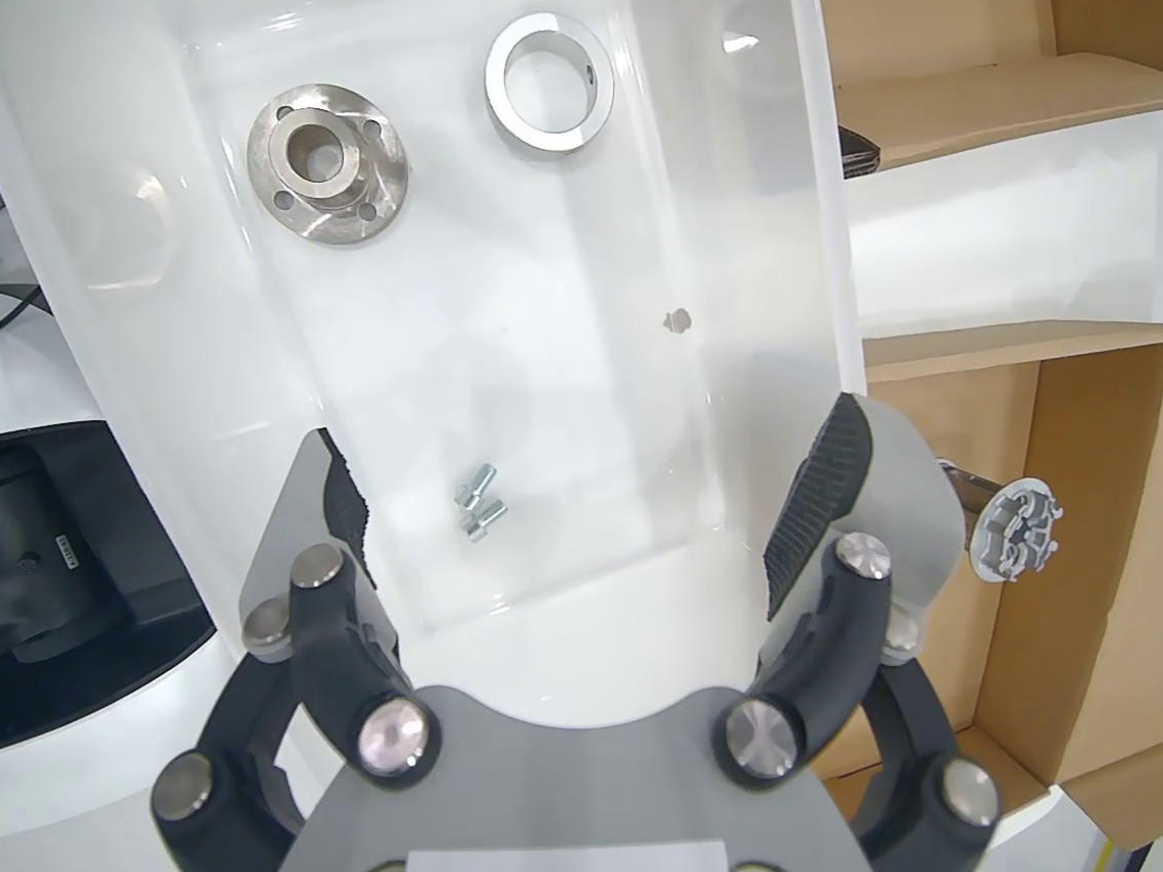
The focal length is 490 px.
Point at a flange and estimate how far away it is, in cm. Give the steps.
Location: (363, 200)
Edge pixels: (274, 218), (381, 111)
Size in the image = sqrt((381 - 274)^2 + (218 - 111)^2) = 151 px
Actual size ≈ 5.9 cm
Distance = focal length * actual size / size in the image = 490 * 5.9 / 151 = 19.1 cm
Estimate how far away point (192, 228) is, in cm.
18.7
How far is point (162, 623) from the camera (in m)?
0.52
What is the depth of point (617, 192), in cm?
22.1
